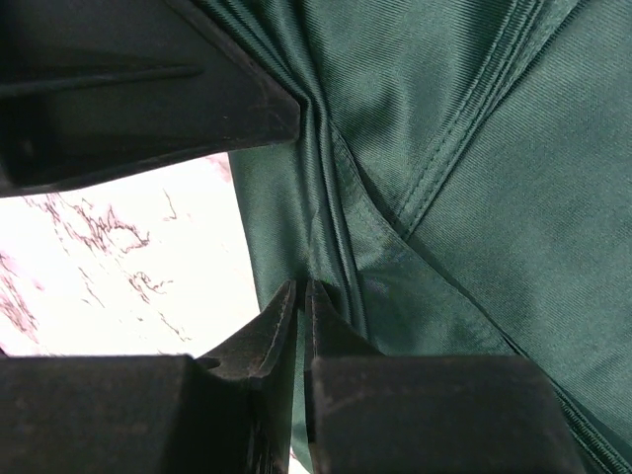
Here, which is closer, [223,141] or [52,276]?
[223,141]

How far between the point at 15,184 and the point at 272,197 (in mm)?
79

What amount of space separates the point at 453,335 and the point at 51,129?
133 millimetres

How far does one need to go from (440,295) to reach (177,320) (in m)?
0.141

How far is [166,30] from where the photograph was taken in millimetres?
92

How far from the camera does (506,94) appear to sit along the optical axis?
10.7cm

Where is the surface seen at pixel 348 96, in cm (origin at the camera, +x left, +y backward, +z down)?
(-1.0, -12.6, -4.6)

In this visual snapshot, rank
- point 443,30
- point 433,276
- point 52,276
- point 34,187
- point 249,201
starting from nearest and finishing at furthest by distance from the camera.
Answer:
point 34,187 → point 443,30 → point 433,276 → point 249,201 → point 52,276

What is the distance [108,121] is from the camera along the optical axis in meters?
0.097

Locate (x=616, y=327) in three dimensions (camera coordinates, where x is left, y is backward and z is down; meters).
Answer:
(-0.087, -0.112, 0.026)

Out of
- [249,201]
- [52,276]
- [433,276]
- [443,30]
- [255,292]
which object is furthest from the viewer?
[52,276]

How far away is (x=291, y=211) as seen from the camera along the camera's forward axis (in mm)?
145

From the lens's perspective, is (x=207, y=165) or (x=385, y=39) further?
(x=207, y=165)

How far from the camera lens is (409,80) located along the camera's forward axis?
11.6 centimetres

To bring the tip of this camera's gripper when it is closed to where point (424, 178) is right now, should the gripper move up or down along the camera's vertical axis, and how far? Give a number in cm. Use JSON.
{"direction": "up", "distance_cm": 3.9}

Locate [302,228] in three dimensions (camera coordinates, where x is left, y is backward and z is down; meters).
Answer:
(0.006, -0.146, -0.004)

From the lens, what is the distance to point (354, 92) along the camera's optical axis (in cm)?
12.5

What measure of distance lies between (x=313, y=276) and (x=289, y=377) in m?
0.043

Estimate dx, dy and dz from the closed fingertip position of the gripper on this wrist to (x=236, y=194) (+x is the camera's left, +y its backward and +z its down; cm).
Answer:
(2.7, -0.7, -3.8)

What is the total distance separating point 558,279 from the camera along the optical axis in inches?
4.54

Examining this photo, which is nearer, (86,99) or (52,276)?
(86,99)

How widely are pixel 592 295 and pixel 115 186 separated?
0.208 meters

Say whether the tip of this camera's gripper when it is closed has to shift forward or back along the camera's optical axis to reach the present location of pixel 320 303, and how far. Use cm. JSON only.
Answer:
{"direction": "back", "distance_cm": 3.2}

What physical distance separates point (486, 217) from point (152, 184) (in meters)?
0.148

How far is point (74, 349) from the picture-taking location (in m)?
0.268

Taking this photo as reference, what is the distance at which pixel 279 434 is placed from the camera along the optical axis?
0.311 feet

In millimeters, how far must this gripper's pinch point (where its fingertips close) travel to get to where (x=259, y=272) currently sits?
23
